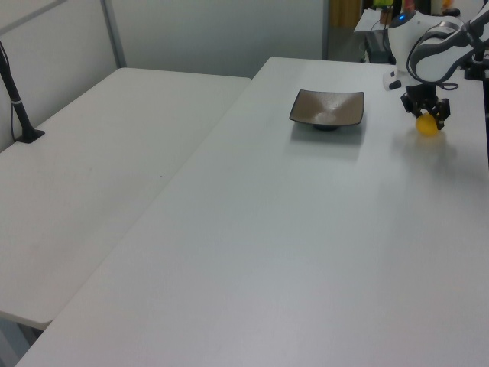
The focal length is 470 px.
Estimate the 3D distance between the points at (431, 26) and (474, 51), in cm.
14.7
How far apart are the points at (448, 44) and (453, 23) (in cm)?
11.6
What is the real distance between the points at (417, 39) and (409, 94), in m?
0.174
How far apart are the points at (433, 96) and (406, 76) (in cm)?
10.9
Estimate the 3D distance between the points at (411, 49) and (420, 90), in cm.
13.3
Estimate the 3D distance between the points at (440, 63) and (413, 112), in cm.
32.0
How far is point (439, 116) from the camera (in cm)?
128.9
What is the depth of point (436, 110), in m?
1.290
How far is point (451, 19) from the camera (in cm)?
110.2
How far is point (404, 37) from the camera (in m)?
1.134
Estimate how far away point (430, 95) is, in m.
1.249
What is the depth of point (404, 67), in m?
1.199
